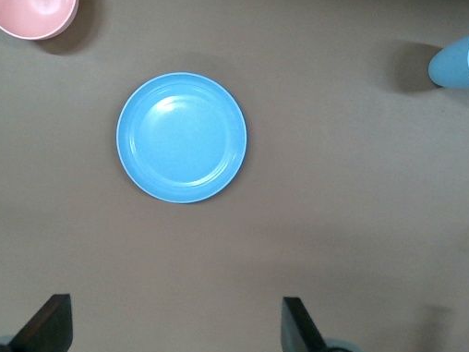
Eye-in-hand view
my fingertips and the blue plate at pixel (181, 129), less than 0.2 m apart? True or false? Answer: false
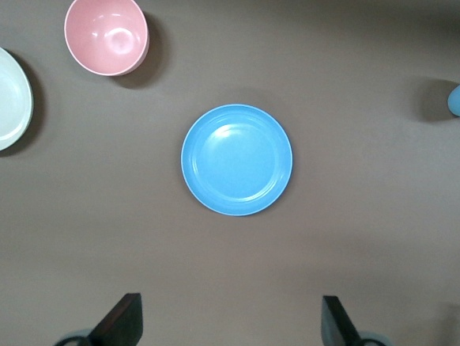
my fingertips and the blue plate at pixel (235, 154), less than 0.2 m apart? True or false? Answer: false
